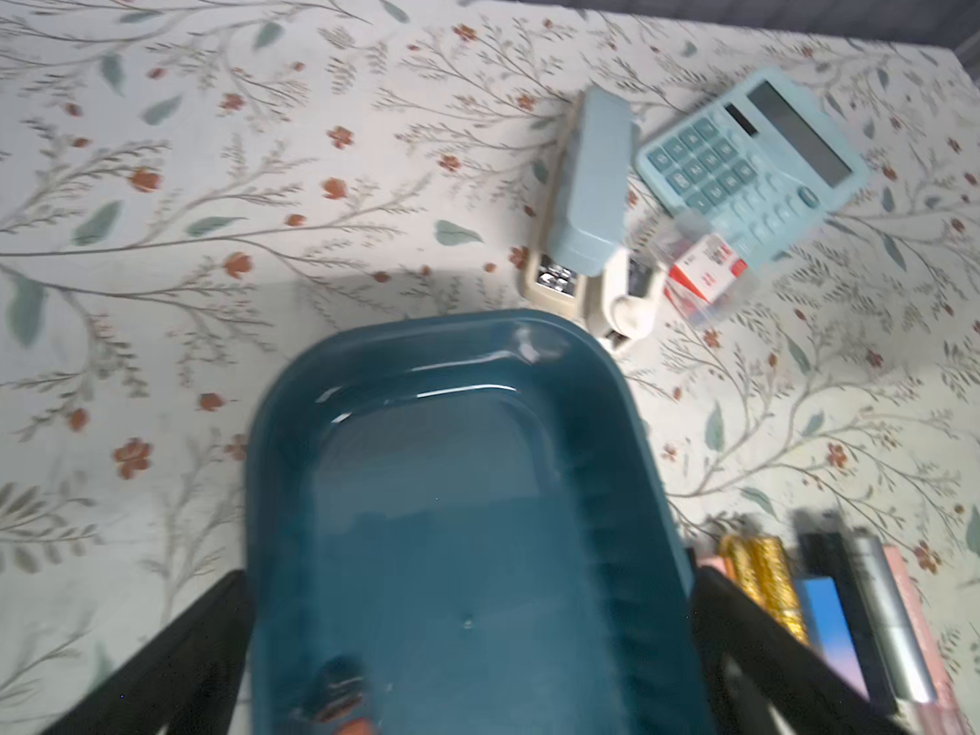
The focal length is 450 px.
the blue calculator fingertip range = 0.380 metres
